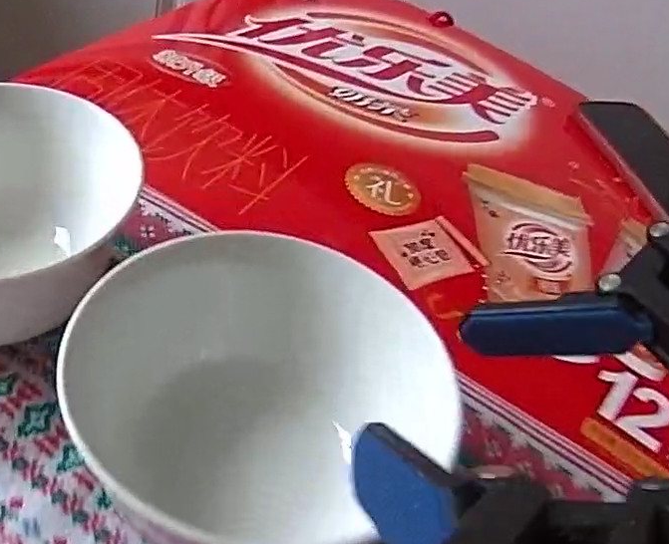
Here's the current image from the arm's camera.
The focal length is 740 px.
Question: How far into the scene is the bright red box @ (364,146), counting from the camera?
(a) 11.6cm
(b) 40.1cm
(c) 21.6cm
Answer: (b)

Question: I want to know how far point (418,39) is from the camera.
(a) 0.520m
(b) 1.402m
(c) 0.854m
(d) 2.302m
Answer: (a)

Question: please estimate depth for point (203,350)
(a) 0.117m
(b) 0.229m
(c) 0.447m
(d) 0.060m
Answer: (b)

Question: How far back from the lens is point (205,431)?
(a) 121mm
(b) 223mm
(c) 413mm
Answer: (b)

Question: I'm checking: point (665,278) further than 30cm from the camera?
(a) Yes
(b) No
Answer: (b)

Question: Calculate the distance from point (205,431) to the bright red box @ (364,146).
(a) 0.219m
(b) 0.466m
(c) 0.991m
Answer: (a)

